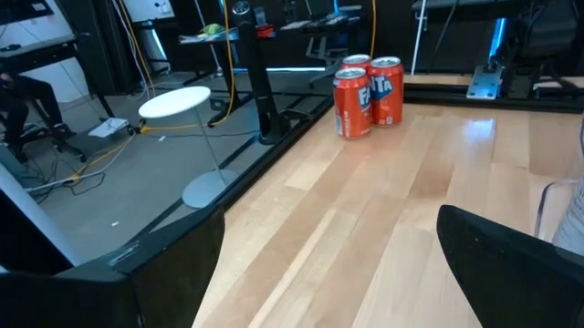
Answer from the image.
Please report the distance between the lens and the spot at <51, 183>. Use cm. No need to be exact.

approximately 273cm

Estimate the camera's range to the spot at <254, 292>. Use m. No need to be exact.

approximately 0.33m

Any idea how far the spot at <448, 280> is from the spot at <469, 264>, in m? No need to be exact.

approximately 0.26m

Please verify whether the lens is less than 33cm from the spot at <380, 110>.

no

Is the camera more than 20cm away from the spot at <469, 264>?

no

